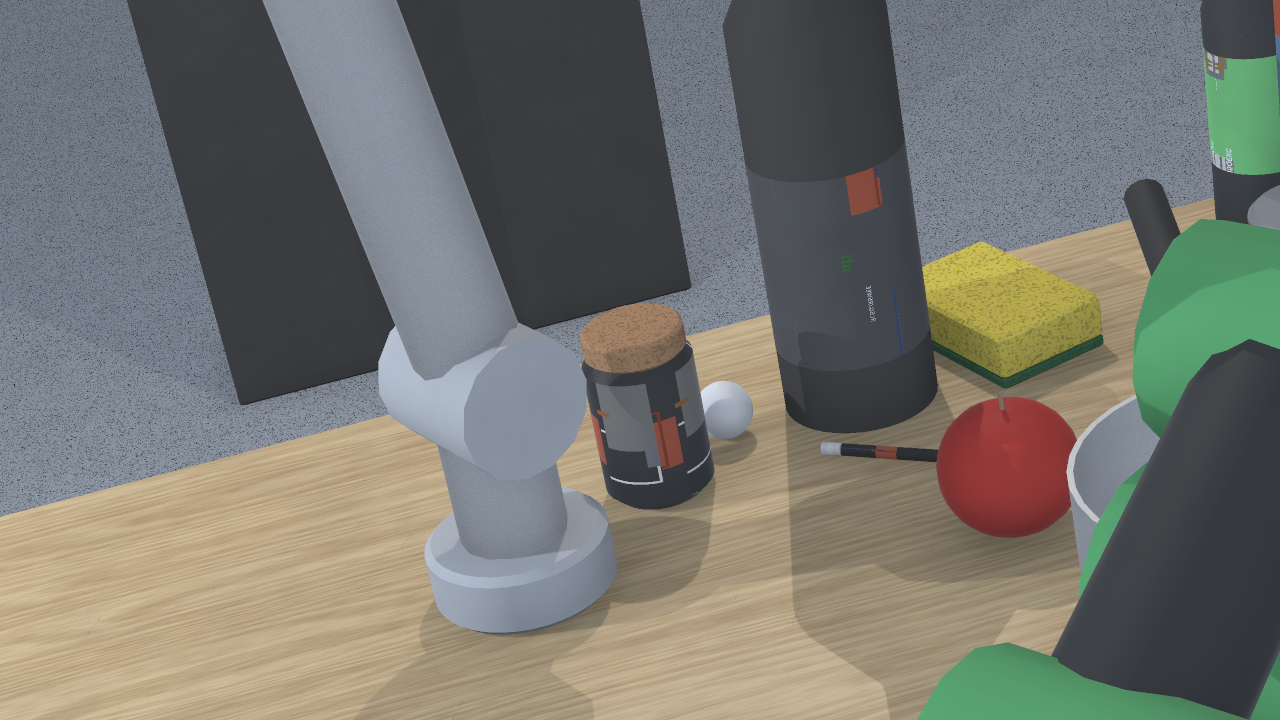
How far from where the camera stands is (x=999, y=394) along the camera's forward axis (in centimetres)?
126.1

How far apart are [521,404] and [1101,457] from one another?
11.07 inches

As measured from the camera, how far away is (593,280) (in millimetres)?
3095

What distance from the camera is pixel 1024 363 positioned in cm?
142.1

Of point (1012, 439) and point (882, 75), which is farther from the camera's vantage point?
point (882, 75)

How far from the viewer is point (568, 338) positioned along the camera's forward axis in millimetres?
3071

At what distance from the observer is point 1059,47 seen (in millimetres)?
3627

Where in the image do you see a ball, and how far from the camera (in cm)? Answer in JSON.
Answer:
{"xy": [726, 409], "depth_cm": 140.6}

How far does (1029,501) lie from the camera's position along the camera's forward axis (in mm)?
1248

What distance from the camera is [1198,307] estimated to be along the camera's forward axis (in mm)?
865

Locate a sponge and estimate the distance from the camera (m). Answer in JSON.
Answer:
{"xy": [1007, 315], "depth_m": 1.431}

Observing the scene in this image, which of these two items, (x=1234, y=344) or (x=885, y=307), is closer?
(x=1234, y=344)

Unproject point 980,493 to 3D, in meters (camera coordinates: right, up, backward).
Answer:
(0.169, -0.066, -1.252)

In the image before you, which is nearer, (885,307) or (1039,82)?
(885,307)

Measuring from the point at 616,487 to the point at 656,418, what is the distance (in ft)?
0.175

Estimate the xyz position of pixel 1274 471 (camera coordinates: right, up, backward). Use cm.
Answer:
(20.5, -3.6, -81.3)

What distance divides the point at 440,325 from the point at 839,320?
0.259 metres

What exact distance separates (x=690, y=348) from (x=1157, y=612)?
59.5 centimetres

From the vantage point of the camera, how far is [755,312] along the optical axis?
9.992 feet
